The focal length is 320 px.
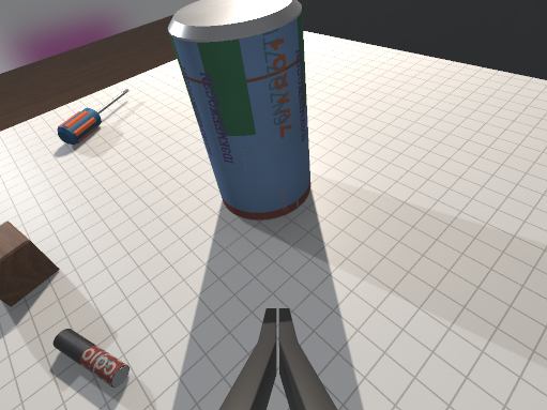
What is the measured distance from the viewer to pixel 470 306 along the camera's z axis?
6.37 inches

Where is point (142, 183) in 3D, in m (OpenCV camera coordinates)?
(-0.108, -0.018, 0.266)

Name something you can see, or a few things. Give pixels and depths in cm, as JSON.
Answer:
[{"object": "cube", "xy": [20, 266], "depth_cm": 19.0}, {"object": "screwdriver", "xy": [82, 123], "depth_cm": 32.1}, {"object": "battery", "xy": [91, 358], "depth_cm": 15.5}, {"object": "can", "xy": [248, 100], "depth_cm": 15.5}]

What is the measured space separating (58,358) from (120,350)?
0.033 m

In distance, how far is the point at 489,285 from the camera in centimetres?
16.9

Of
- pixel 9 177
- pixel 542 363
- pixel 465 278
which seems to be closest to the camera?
pixel 542 363

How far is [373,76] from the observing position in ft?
1.159

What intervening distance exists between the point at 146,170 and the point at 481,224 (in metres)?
0.254

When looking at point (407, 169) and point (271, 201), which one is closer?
point (271, 201)

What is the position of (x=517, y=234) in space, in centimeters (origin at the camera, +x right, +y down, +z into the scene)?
(14.3, 1.7, 18.8)

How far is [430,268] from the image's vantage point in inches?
7.08

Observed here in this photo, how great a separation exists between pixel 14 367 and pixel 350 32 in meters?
0.563

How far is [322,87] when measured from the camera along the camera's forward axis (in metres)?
0.349

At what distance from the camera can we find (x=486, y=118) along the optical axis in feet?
0.898

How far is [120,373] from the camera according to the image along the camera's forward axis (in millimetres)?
152

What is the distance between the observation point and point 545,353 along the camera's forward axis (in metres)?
0.143

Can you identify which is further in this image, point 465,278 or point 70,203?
point 70,203

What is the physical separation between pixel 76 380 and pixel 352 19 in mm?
552
